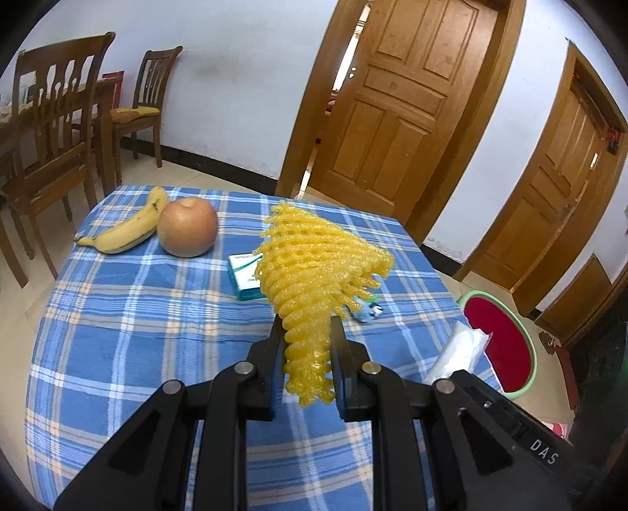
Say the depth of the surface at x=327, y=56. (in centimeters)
91.7
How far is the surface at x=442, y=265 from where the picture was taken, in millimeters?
1454
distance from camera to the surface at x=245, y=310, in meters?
0.228
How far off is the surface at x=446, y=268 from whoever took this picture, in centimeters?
145.4
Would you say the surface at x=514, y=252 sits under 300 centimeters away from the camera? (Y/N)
Y.
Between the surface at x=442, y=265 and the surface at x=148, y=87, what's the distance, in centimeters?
238.4
